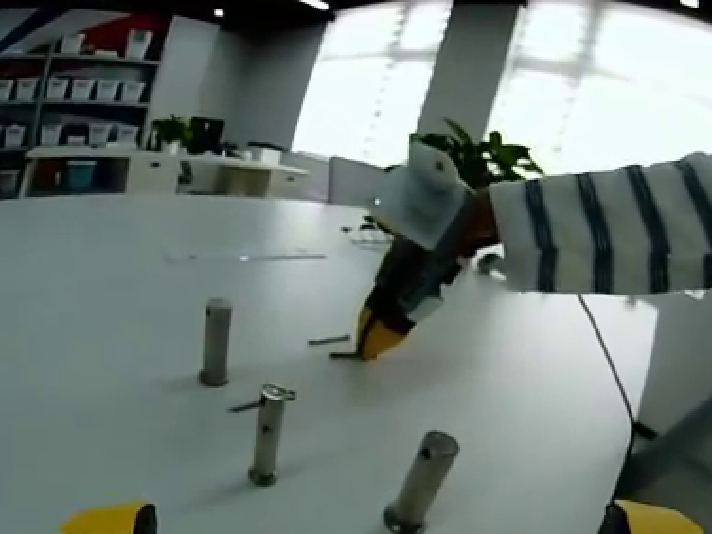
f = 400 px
How much extra distance from the camera does the spot at column 351, row 53 have compared with the striped sleeve at column 648, row 220? Answer: around 3730 millimeters
How far into the scene is the spot at column 339, row 231, counting from the camera? Answer: around 1015 millimeters
What's the z-distance of the spot at column 692, row 235 from the camera? Answer: around 244 millimeters
which is deeper the spot at column 144, row 491 or the spot at column 235, row 106 Answer: the spot at column 235, row 106
Which is farther from the spot the photo was taken from, the spot at column 533, row 214 or the spot at column 284, row 305? Answer: the spot at column 284, row 305
What's the distance between the striped sleeve at column 648, row 220 and the spot at column 692, row 235? Answer: around 43 millimeters
